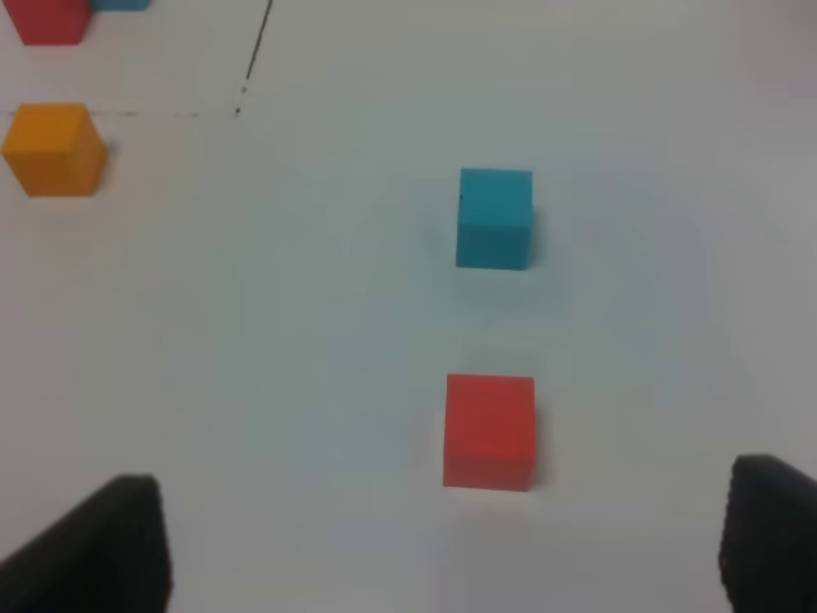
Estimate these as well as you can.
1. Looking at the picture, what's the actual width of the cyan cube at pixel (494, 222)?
0.039 m
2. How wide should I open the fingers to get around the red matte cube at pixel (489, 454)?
0.039 m
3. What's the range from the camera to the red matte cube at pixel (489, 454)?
0.340 m
